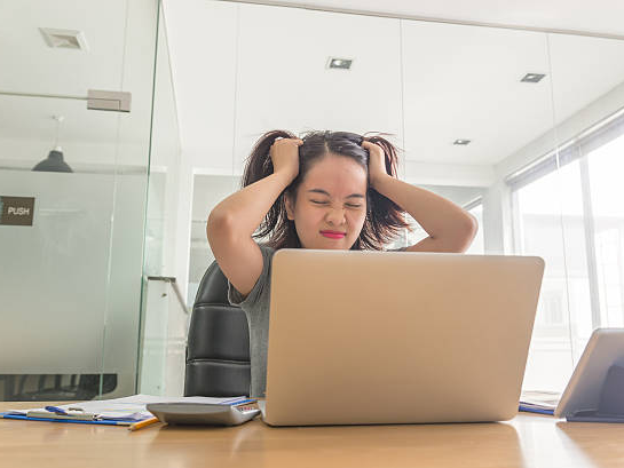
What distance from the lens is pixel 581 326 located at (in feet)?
10.3

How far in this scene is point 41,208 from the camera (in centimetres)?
213

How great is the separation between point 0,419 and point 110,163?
1687mm

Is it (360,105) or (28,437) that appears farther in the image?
(360,105)

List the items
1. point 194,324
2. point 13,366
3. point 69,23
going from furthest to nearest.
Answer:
point 69,23 > point 13,366 > point 194,324

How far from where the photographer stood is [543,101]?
328 centimetres

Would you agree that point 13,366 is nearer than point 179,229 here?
Yes

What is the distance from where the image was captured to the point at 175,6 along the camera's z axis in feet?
9.30

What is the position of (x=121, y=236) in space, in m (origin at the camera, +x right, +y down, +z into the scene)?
(-0.76, 0.01, 2.24)

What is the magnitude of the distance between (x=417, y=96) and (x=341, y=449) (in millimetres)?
2912

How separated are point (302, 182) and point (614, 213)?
2.65m

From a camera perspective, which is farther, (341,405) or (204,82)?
(204,82)

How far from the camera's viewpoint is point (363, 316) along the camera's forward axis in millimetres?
574

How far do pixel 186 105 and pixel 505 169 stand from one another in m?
1.91

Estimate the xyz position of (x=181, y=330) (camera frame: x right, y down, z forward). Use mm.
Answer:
(-668, 493, 2845)

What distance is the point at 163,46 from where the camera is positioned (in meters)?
2.85

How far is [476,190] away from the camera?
318cm

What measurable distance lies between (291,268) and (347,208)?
2.39ft

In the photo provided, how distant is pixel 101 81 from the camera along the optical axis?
2.35 metres

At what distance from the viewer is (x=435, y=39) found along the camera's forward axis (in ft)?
10.2

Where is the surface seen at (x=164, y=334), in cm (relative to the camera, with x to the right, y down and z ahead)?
(-69, 47, 261)

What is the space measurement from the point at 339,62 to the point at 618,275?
6.74 ft

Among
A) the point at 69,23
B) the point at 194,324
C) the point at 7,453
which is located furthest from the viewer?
the point at 69,23
